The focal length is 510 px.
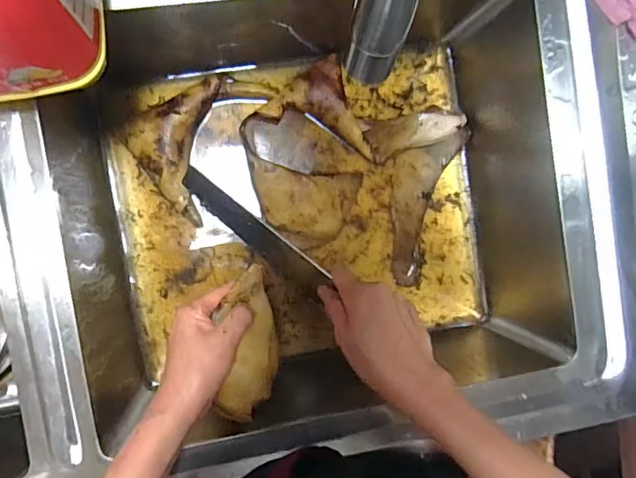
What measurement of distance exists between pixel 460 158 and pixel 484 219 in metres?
0.094

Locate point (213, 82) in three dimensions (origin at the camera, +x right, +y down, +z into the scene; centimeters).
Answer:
(-13.6, -20.4, 66.2)

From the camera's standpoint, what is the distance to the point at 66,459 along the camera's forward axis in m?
0.466

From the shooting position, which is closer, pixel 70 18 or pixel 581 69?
pixel 70 18

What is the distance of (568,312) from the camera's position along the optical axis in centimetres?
55.0

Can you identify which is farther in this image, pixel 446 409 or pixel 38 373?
pixel 38 373

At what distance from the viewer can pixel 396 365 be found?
404 mm

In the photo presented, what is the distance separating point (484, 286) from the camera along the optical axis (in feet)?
2.456

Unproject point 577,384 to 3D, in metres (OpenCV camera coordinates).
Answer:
(0.279, 0.156, 0.541)

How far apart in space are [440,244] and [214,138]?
0.358 m

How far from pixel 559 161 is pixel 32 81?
0.492 meters

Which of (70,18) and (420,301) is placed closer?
(70,18)

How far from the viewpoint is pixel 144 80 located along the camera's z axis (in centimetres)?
67.4

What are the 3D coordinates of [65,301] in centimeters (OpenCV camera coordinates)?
(-23.3, 5.8, 46.9)

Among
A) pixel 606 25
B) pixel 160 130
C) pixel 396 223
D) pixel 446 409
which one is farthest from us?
pixel 396 223

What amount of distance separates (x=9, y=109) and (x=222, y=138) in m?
0.287

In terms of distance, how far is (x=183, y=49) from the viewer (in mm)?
683

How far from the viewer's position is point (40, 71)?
0.379 meters

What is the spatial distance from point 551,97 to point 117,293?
1.799ft

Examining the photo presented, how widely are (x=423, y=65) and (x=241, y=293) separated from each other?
0.450 meters

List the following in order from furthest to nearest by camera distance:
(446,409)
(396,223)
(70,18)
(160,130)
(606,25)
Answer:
(396,223) > (160,130) > (606,25) > (446,409) > (70,18)

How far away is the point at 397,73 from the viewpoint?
2.369 feet

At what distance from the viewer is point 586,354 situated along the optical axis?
54.3cm
